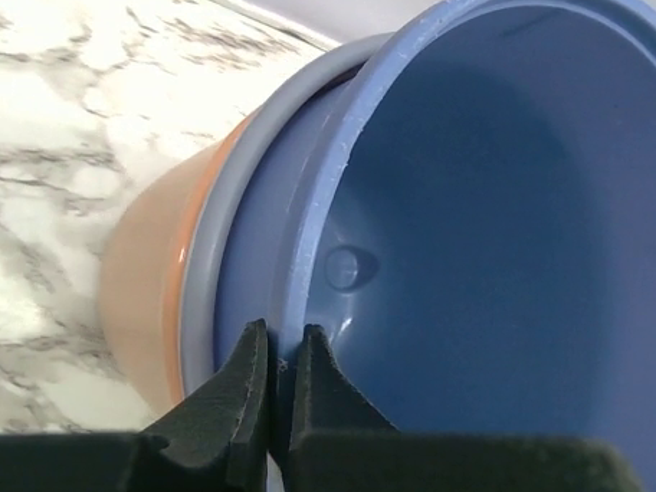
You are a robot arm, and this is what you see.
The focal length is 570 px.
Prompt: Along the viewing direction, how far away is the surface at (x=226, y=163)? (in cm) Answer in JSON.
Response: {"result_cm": 17.9}

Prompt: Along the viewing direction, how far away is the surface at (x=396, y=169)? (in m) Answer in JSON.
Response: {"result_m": 0.285}

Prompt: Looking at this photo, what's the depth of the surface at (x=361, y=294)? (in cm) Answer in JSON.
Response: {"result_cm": 32.0}

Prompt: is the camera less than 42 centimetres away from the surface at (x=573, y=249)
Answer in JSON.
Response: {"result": true}

